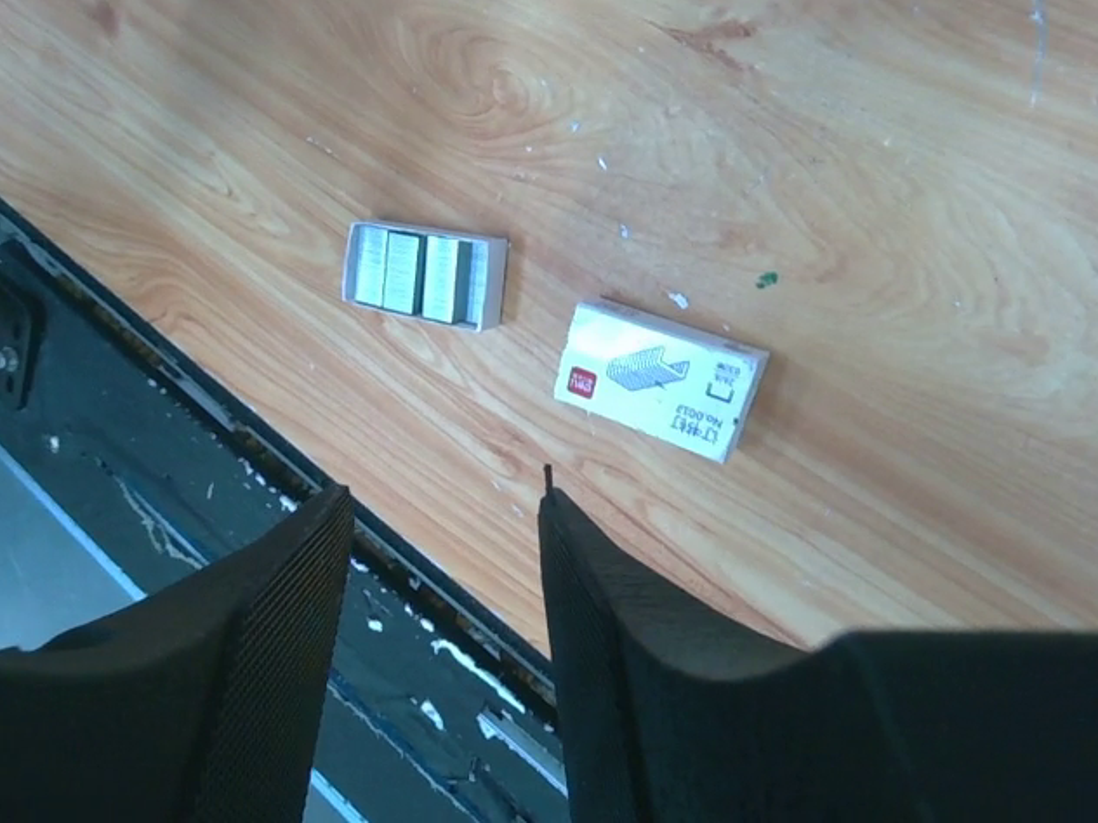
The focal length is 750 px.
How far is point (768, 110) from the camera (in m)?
0.20
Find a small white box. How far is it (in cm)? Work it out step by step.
Position in the image: (666, 379)
Endpoints: (565, 347), (748, 408)
Apparent size = √((748 - 565)² + (408 - 347)²) = 193 px
Physical size ≈ 5.4 cm
Distance = focal length · physical size / apparent size = 750 · 5.4 / 193 = 21.0 cm
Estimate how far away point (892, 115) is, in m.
0.18
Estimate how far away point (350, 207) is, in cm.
27.4
